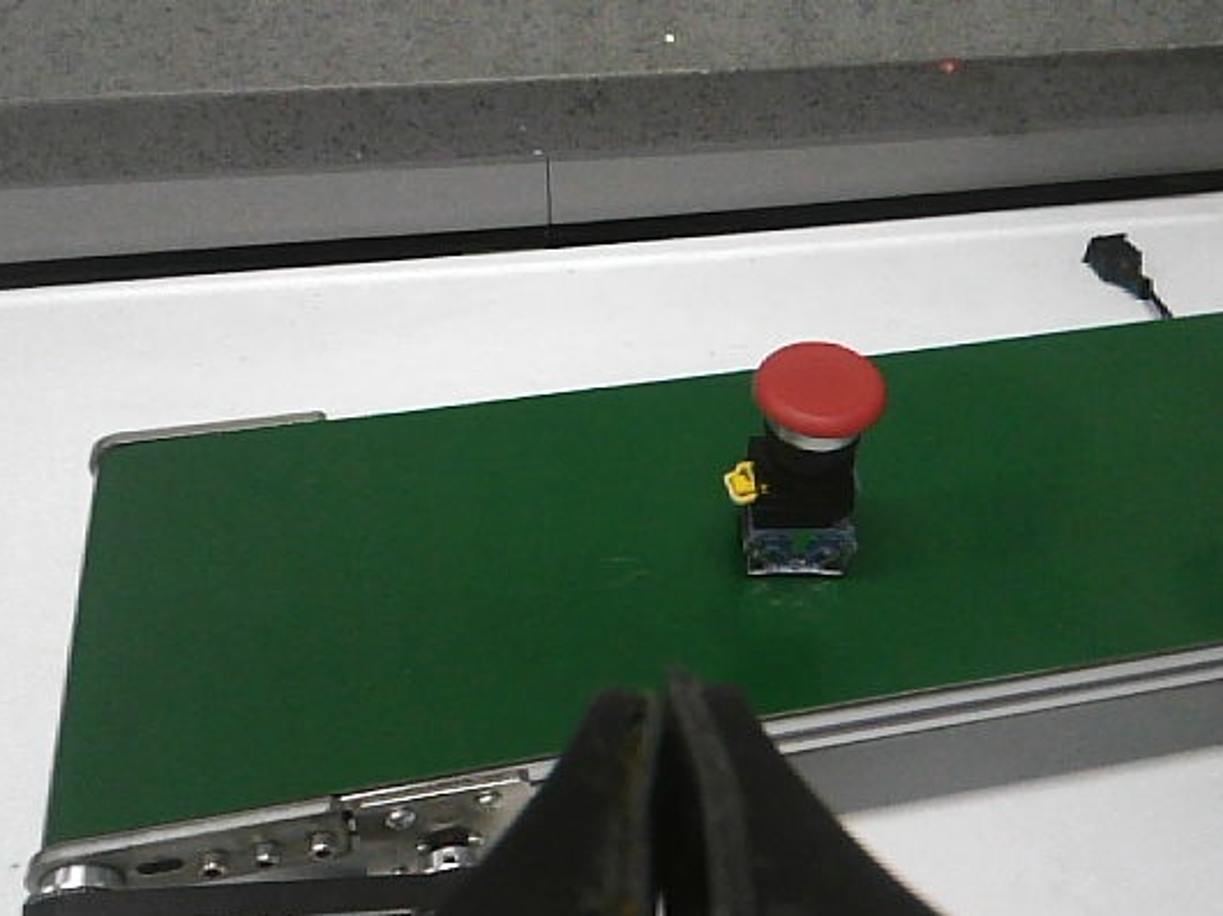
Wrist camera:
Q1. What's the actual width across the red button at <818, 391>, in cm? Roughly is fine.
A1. about 4 cm

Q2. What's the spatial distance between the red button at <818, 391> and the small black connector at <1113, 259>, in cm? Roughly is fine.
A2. about 35 cm

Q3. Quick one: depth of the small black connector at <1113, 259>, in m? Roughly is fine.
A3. about 0.59 m

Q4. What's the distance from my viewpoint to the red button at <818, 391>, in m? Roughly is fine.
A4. about 0.31 m

